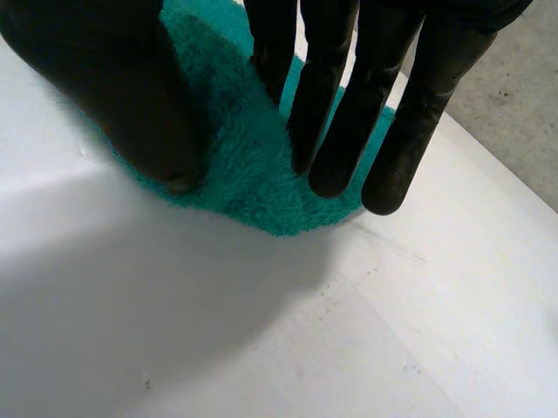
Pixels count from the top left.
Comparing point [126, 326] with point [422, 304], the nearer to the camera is point [126, 326].
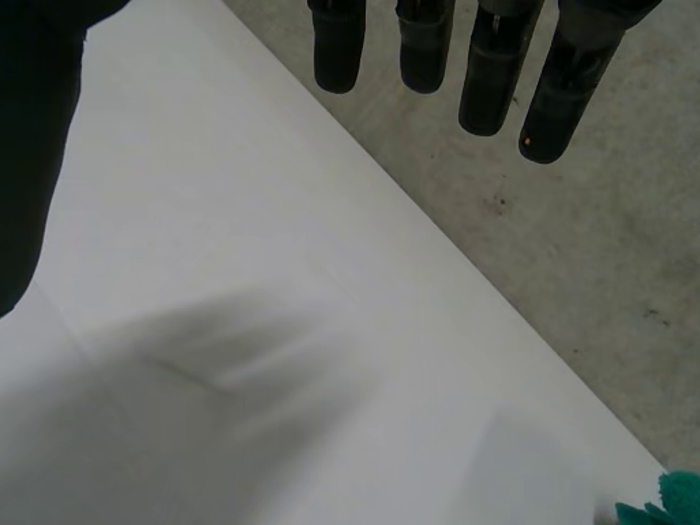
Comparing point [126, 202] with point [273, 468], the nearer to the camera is point [273, 468].
